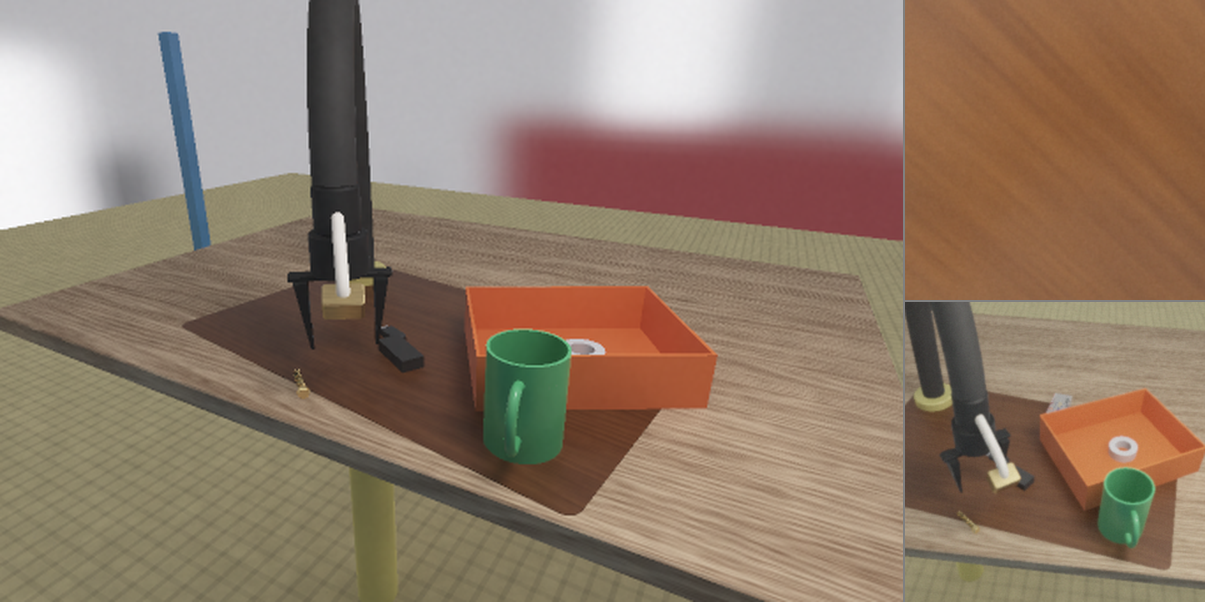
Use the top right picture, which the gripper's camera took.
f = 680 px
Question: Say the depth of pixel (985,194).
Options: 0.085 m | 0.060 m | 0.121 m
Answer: 0.121 m

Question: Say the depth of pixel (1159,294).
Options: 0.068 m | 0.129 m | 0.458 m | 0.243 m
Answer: 0.129 m

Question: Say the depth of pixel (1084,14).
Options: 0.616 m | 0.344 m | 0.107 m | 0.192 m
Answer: 0.107 m

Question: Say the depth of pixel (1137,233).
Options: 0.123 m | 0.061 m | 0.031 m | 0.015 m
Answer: 0.123 m

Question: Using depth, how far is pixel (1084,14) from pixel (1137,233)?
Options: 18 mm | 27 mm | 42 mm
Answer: 42 mm

